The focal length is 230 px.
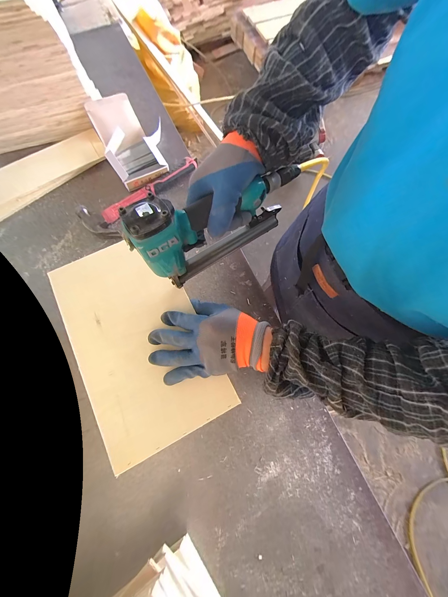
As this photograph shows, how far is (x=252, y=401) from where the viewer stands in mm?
464

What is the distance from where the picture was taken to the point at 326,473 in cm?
43.0

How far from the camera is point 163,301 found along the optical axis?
399 mm

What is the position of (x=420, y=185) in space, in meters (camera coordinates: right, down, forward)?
(0.164, -0.095, 0.190)

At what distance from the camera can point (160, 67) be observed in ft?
3.889

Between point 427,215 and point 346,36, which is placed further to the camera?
point 346,36

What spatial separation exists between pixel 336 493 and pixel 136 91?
1143 mm

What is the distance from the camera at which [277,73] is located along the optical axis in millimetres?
257

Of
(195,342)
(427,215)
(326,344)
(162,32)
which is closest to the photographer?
(427,215)

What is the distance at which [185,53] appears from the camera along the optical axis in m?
1.321

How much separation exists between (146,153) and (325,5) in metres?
0.488

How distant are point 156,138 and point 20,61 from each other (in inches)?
12.06

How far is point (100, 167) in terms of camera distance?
62.5 centimetres

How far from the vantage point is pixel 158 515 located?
0.409 metres

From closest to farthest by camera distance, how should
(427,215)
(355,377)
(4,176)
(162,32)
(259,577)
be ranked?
(427,215) < (355,377) < (259,577) < (4,176) < (162,32)

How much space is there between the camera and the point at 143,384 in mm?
356

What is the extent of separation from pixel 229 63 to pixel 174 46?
0.873m

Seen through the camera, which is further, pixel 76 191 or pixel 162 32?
pixel 162 32

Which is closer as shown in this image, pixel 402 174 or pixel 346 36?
pixel 402 174

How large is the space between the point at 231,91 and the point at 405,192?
224.9 centimetres

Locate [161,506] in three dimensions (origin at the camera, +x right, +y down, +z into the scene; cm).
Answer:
(-11.3, 37.8, 41.2)

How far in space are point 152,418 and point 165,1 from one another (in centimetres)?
256.9

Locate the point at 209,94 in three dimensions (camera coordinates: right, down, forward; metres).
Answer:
(-0.113, -1.581, 1.758)
